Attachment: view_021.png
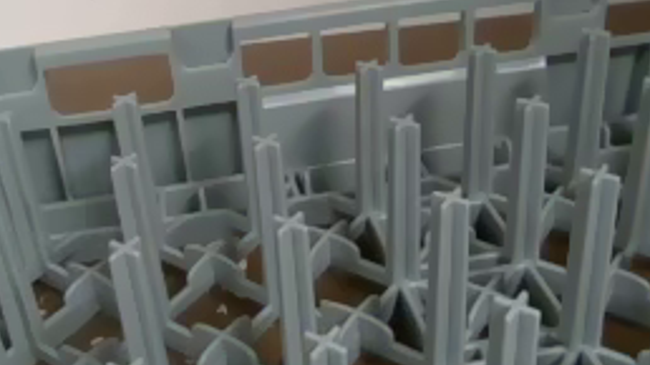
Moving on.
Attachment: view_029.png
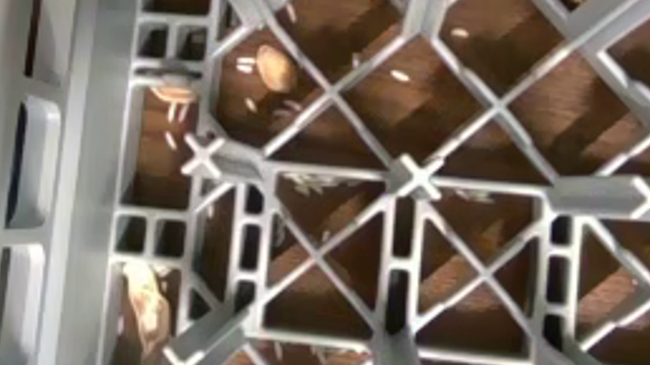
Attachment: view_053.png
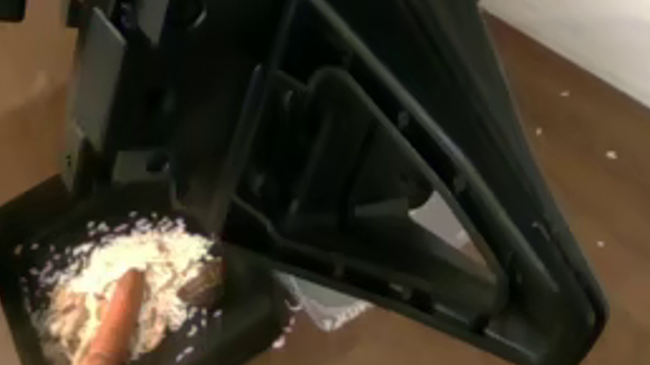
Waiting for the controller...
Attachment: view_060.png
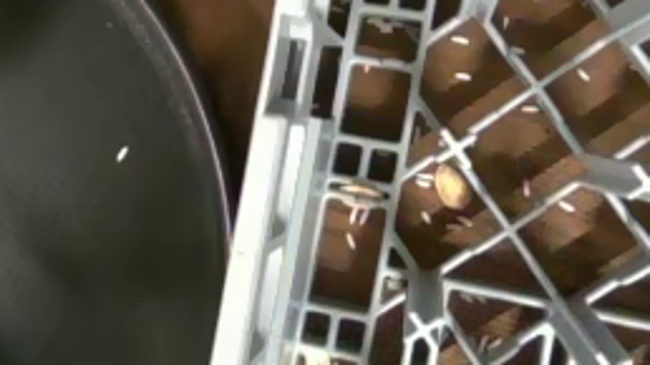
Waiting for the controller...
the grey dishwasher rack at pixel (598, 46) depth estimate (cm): 29.7
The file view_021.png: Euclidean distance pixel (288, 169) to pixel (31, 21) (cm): 27.7
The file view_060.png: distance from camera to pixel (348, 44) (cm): 31.6
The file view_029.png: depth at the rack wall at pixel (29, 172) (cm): 21.9
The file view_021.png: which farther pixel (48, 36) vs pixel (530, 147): pixel (48, 36)
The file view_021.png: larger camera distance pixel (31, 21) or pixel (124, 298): pixel (31, 21)
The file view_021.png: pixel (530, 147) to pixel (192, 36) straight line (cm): 16.6
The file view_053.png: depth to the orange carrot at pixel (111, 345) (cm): 60.0
